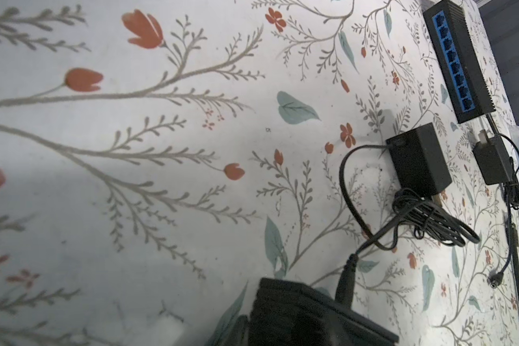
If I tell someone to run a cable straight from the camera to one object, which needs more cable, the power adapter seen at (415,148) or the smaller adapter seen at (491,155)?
the smaller adapter
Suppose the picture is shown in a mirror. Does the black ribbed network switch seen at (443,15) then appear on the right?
no
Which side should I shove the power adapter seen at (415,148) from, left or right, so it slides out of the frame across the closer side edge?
left
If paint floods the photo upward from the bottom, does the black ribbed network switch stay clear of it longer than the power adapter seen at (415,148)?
yes
